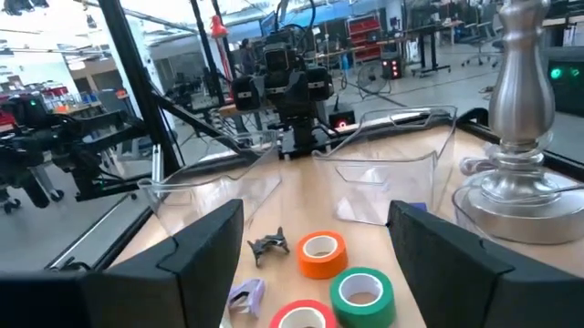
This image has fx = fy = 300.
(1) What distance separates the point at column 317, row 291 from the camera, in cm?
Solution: approx. 33.1 cm
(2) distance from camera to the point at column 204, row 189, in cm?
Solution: approx. 43.6 cm
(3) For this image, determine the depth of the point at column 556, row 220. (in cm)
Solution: approx. 31.3 cm
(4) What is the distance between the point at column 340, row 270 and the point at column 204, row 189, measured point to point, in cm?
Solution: approx. 22.3 cm
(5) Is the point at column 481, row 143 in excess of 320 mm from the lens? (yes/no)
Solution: yes
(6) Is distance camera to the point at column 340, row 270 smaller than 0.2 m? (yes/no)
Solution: no
